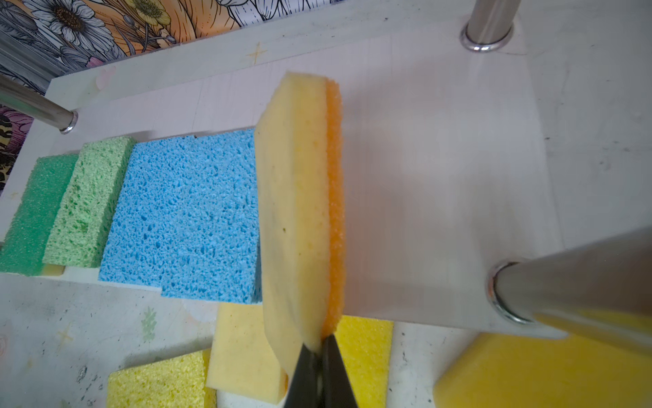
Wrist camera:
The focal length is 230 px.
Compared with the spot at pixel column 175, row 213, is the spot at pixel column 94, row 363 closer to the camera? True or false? False.
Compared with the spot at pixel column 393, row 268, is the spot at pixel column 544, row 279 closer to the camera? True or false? True.
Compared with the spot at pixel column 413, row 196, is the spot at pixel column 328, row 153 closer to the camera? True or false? True.
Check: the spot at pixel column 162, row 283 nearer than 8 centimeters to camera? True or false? False.
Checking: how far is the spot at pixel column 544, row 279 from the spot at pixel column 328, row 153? Roughly 8.9 centimeters in a straight line.
